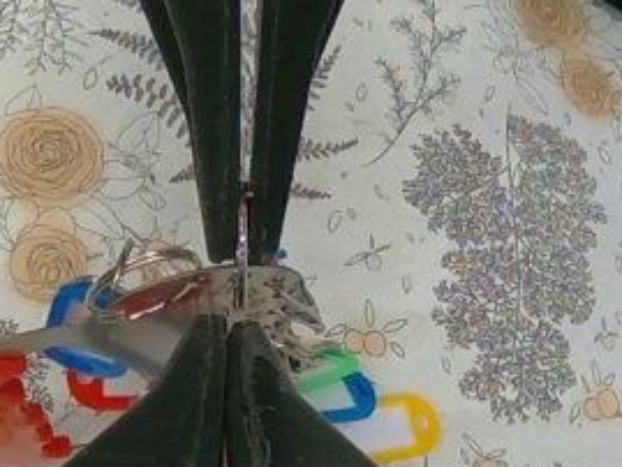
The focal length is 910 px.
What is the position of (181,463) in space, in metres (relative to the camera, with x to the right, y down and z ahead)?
(-0.013, 0.022, 0.086)

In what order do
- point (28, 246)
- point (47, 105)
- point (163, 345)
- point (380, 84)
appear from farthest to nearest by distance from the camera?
point (380, 84) > point (47, 105) > point (28, 246) > point (163, 345)

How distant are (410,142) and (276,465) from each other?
0.290m

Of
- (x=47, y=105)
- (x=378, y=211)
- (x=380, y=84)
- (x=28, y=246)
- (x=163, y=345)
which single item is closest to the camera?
(x=163, y=345)

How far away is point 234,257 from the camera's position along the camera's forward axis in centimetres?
16.5

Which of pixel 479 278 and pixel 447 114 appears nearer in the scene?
pixel 479 278

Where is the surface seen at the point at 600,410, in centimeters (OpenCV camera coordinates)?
(10.8, 6.7, 35.0)

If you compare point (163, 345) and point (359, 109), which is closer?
point (163, 345)

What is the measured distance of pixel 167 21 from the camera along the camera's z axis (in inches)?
6.28

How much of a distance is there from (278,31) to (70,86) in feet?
0.682

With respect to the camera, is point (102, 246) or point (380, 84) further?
point (380, 84)

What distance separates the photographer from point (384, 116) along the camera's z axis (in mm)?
368

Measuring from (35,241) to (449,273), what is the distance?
15.4cm

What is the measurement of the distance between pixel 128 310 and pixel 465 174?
226 millimetres

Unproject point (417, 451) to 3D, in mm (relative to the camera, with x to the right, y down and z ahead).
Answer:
(36, 76, 319)

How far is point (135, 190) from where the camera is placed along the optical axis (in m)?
0.321

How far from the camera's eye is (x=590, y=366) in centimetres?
35.7

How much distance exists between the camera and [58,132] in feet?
1.045

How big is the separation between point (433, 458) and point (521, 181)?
0.403ft

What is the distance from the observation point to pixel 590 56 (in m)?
0.418

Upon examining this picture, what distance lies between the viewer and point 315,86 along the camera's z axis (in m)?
0.362

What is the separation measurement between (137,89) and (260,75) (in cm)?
20.2

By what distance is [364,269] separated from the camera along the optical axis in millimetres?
339
